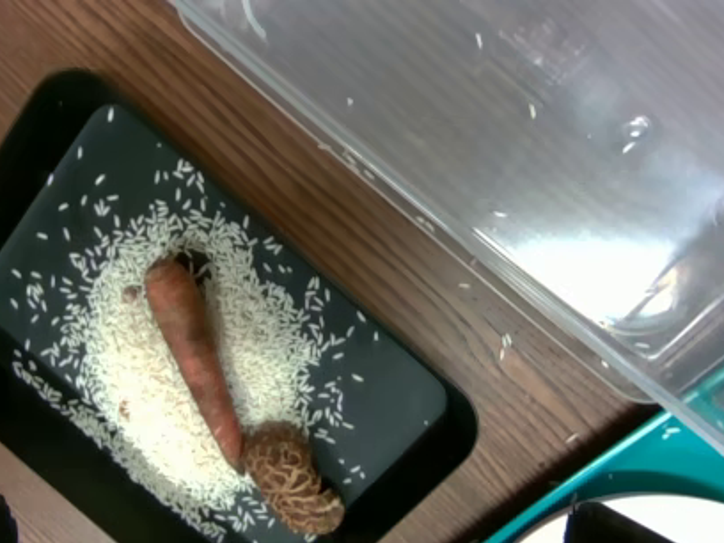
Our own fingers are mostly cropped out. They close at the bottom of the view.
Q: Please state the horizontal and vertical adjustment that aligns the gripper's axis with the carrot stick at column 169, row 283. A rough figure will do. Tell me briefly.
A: It's 6 centimetres to the left and 4 centimetres down.
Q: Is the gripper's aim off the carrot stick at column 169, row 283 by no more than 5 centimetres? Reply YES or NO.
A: NO.
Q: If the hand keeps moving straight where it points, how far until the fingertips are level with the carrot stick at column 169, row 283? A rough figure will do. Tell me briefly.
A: That'd be 20 centimetres.
